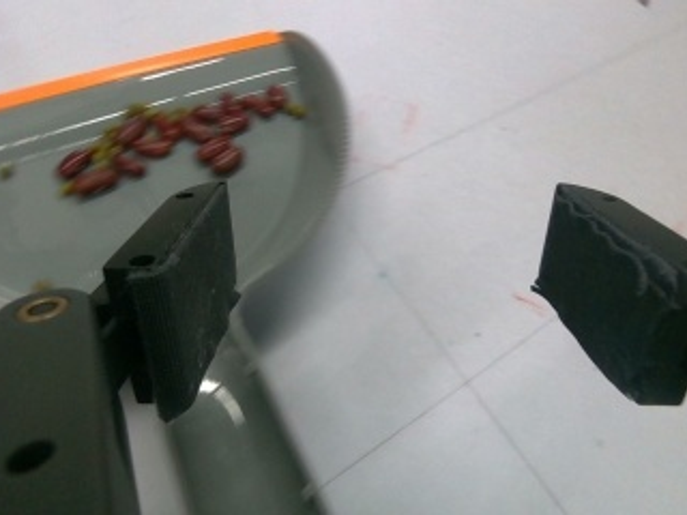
1. Where along the depth axis is the dustpan at column 11, row 215, counting from the camera?
A: 0.8 inches B: 3.4 inches C: 1.6 inches D: 7.1 inches
D: 7.1 inches
2. How long would a straight line from the spot at pixel column 512, row 443 to the dustpan at column 11, row 215 be?
A: 12.7 inches B: 7.8 inches
B: 7.8 inches
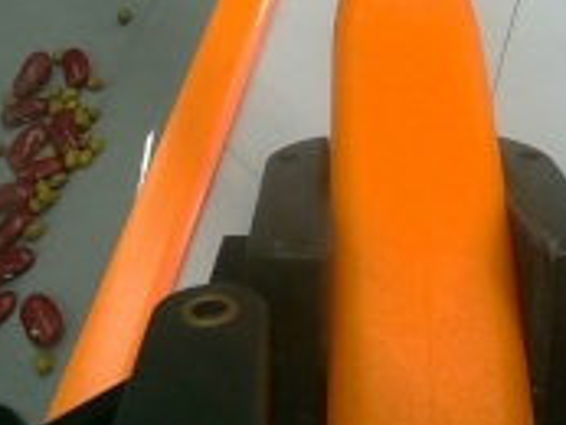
3. Where along the depth axis is the lip at column 181, row 171, counting from the camera?
A: 4.5 inches B: 2.5 inches C: 8.3 inches D: 1.4 inches
C: 8.3 inches
4. How long would a straight line from the spot at pixel column 204, row 361 to the handle at column 417, row 171 be?
A: 1.5 inches B: 0.8 inches C: 0.5 inches D: 2.7 inches
A: 1.5 inches
